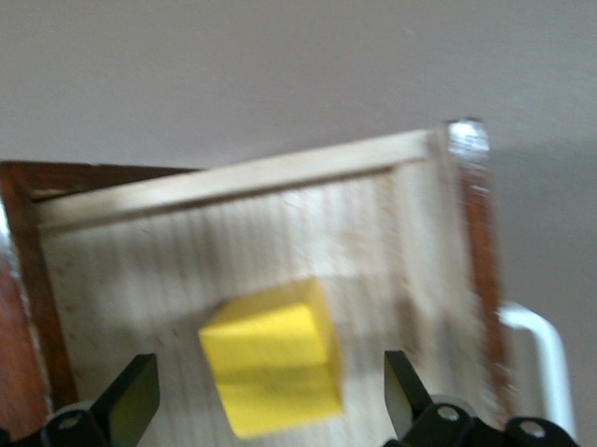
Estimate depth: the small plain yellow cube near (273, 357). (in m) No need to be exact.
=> I'd say 0.15 metres.
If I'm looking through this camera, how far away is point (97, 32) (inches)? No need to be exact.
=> That's 13 inches.
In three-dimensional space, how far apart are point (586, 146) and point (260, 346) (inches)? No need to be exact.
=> approx 11 inches
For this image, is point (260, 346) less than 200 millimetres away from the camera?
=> Yes
